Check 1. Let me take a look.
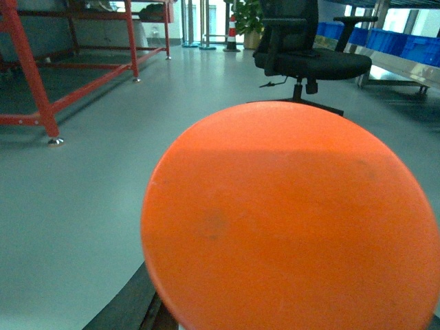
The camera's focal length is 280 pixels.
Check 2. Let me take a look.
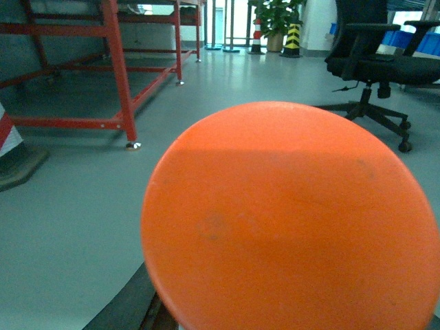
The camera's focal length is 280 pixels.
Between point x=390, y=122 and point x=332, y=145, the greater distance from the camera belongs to point x=390, y=122.
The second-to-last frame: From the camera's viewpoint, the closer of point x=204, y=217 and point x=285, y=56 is point x=204, y=217.
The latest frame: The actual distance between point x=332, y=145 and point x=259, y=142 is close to two centimetres.
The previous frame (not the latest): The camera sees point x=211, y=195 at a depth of seven centimetres.
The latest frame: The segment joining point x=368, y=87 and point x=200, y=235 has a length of one hundred eighty-seven centimetres.
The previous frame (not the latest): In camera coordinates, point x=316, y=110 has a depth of eight centimetres.
